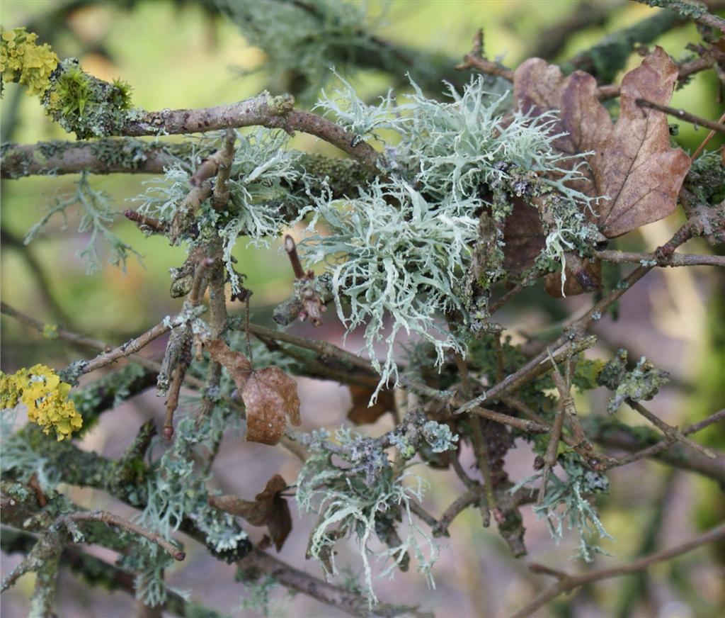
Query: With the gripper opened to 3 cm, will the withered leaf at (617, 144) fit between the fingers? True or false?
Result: False.
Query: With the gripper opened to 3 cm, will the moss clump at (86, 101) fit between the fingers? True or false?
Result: True.
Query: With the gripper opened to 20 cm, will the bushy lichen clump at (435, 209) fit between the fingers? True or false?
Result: True.
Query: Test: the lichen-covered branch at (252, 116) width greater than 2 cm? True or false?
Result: False.
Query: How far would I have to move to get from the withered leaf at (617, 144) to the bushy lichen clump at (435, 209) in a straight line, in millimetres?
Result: Approx. 52 mm.
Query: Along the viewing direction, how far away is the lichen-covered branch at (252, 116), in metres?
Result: Approx. 0.286 m.
